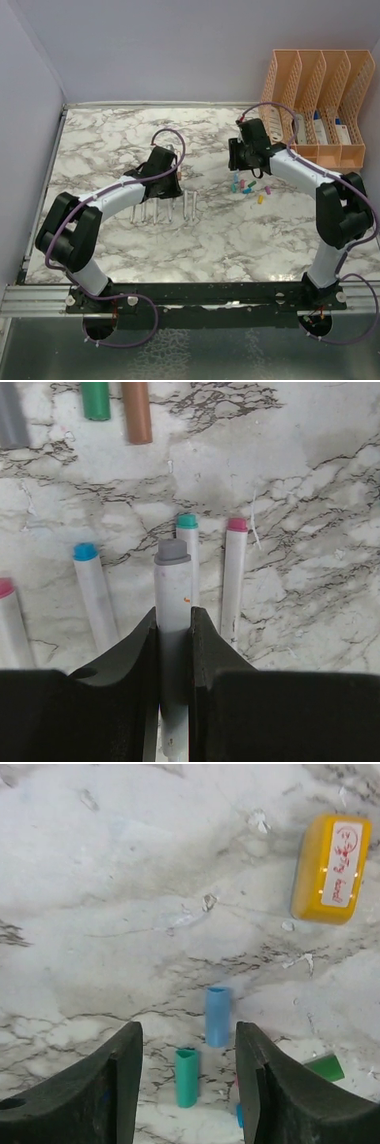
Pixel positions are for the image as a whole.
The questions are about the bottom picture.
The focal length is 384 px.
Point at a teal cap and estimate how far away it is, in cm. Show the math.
Position in the image: (186, 1077)
Opposite edges: (187, 1048), (187, 1107)
Size in pixels = 1107 - 1048 = 59 px
Actual size ≈ 3.2 cm
Distance = focal length * actual size / size in pixels = 384 * 3.2 / 59 = 20.8 cm
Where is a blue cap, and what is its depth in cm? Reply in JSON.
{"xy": [217, 1017], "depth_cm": 19.7}
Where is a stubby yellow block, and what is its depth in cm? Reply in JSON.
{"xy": [332, 868], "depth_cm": 13.6}
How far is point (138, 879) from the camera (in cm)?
19.6
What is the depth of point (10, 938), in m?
0.210
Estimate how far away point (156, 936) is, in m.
0.201
